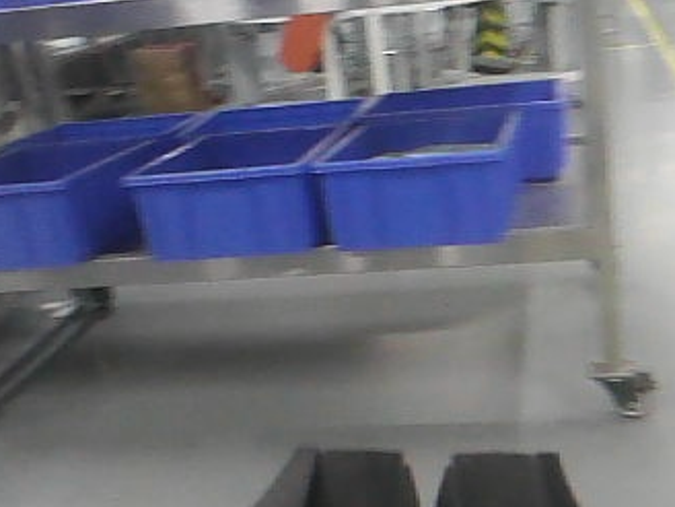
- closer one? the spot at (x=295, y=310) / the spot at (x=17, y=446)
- The spot at (x=17, y=446).
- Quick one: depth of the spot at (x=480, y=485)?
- Around 0.10 m.
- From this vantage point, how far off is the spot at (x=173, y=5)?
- Around 1.85 m.
